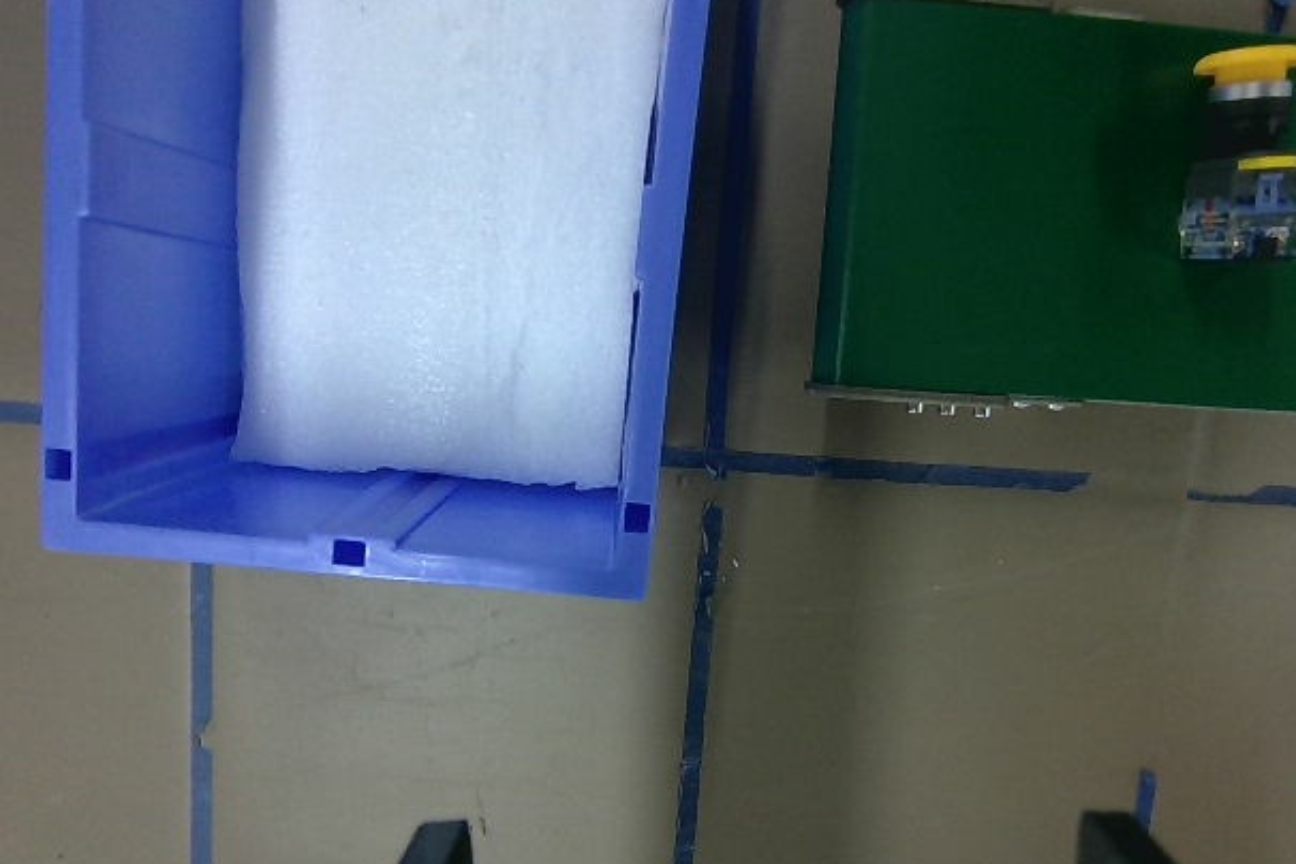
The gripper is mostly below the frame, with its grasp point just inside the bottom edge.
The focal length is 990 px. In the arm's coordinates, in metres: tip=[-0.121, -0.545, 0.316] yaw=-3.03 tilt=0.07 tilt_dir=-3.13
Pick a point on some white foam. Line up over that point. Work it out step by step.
White foam: at (450, 118)
Going straight down, the gripper lands at: (676, 525)
Error right in the image ≈ -0.091 m
Error up in the image ≈ 0.181 m
Image right, in the arm's axes = (cos(yaw), sin(yaw)) = (cos(-3.03), sin(-3.03)) = (-0.994, -0.111)
Image up, in the arm's axes = (-sin(yaw), cos(yaw)) = (0.111, -0.994)
Move = error right · image right + error up · image up = -0.091 · (-0.994, -0.111) + 0.181 · (0.111, -0.994) = (0.111, -0.170) m
Target = tip + move = (-0.121, -0.545) + (0.111, -0.170) = (-0.010, -0.715) m
Distance to move = √(0.111² + (-0.170)²) = 0.203 m
Lined up already (within 0.02 m)? 0.203 ≥ 0.02, so no
